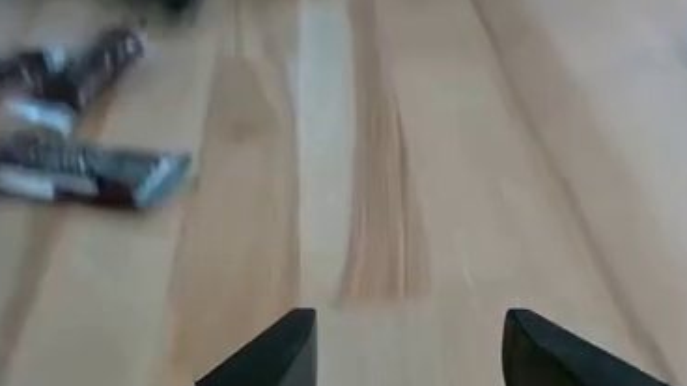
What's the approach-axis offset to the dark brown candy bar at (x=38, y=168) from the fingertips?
About 13.0cm, forward only.
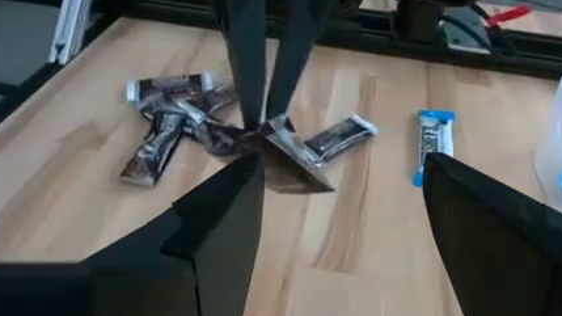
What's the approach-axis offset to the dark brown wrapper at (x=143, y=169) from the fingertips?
About 18.7cm, forward only.
